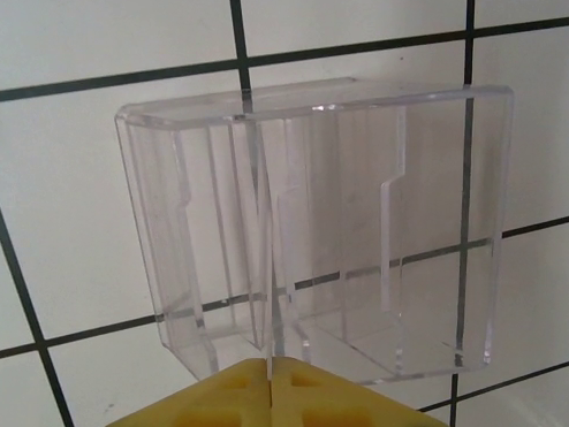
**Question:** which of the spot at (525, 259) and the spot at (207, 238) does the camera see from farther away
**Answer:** The spot at (525, 259)

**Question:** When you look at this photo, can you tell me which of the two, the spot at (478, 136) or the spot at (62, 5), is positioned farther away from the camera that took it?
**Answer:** The spot at (478, 136)

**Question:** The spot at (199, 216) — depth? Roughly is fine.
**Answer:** 184 mm

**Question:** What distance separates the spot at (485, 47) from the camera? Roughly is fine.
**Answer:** 202 mm

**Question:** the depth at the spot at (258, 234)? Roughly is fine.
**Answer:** 190 mm

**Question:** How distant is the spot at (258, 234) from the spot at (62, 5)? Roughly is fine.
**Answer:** 109 mm

